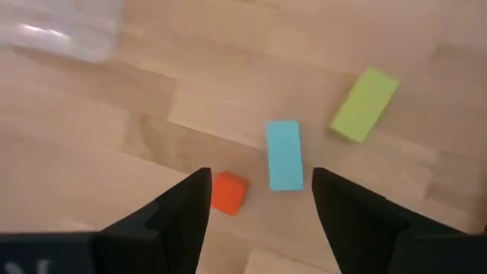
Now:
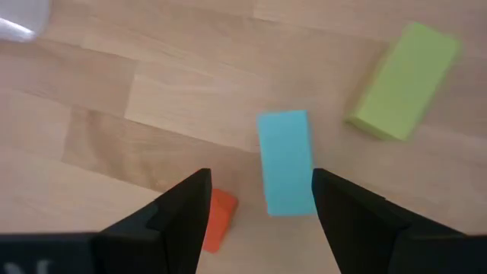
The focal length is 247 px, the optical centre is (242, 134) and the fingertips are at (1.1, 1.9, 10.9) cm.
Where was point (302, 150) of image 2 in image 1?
[295, 149]
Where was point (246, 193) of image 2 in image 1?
[255, 178]
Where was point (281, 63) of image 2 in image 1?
[283, 86]
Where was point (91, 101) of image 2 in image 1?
[143, 108]
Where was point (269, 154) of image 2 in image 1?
[273, 151]
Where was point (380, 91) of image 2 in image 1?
[347, 110]
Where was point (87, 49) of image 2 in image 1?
[143, 69]
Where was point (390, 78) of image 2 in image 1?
[354, 102]
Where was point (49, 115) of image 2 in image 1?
[111, 116]
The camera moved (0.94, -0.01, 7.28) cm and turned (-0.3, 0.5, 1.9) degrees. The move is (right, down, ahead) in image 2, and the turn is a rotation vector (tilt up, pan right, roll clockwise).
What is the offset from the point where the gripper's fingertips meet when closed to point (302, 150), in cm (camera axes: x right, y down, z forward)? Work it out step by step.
Match in image 1: (295, 149)
Lens distortion: small
Without the rotation = (295, 149) rotated by (0.3, -0.5, -1.9) degrees = (293, 146)
Parallax in x = 293 − 302 = -9 px, too small to triangulate
Estimated depth ≈ 14.0 cm
Right of the camera = (x − centre x) × depth / focal length = (302 − 242) × 14.0 / 247 = 3.4 cm
Down from the camera = (y − centre y) × depth / focal length = (150 − 134) × 14.0 / 247 = 0.9 cm
Offset = (right, down, depth) − fingertips = (3.4, 0.9, 14.0) − (1.1, 1.9, 10.9) = (2.3, -1.0, 3.1) cm
Between the fingers? no
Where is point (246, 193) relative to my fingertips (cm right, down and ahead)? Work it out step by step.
Match in image 1: (255, 178)
Lens distortion: small
Without the rotation = (255, 178) rotated by (0.3, -0.5, -1.9) degrees = (254, 176)
Parallax in y = 176 − 193 = -17 px
Pixels from centre = 176 − 134 = 42 px
Depth = (focal length × move down − pixels from centre × move ahead) / parallax = (247 × (-0.01) − 42 × 7.28) / (-17) = (-2.47 − 305.76) / (-17) = -308.23 / (-17) = 18.1 cm
Right of the camera = (x − centre x) × depth / focal length = (246 − 242) × 18.1 / 247 = 0.3 cm
Down from the camera = (y − centre y) × depth / focal length = (193 − 134) × 18.1 / 247 = 4.3 cm
Offset = (right, down, depth) − fingertips = (0.3, 4.3, 18.1) − (1.1, 1.9, 10.9) = (-0.8, 2.4, 7.2) cm
Between the fingers? no
